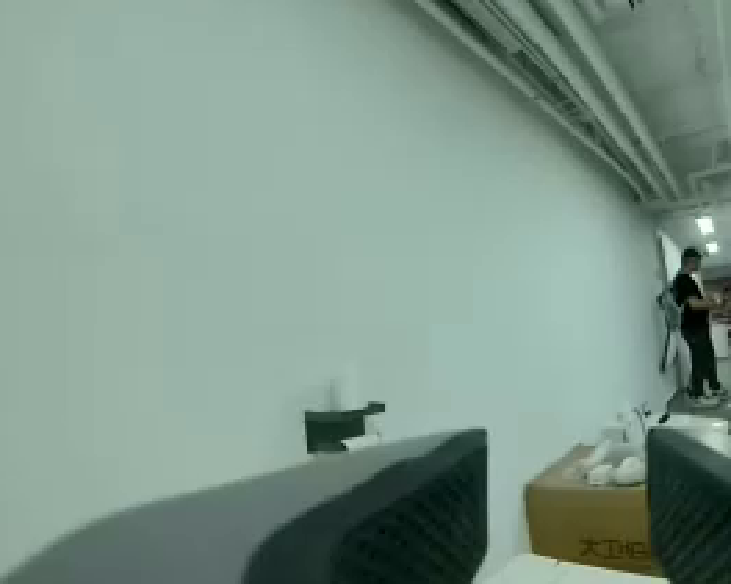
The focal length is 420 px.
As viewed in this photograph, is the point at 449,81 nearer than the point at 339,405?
No

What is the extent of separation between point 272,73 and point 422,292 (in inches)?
28.13

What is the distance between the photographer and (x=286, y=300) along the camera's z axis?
0.986m

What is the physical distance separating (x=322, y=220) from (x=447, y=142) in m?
0.644

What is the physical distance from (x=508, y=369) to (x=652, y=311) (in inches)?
102.89

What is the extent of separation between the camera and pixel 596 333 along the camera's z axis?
2.183 m

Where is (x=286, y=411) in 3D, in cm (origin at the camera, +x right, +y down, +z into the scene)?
(-17.2, 24.8, 94.9)

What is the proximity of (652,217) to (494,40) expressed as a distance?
330.2cm

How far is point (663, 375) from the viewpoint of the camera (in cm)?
318.7

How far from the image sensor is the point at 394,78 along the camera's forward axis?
129.1 centimetres

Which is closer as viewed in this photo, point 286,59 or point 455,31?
point 286,59

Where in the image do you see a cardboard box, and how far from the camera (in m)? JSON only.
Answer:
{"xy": [602, 507], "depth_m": 1.175}

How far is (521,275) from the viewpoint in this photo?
168.4 centimetres

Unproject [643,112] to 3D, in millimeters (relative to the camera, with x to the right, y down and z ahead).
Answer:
(1897, -1310, 2339)

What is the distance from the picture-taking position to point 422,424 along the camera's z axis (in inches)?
46.82

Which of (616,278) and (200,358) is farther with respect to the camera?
(616,278)

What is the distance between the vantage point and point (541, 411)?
1.619 metres

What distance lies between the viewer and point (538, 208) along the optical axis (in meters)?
1.876
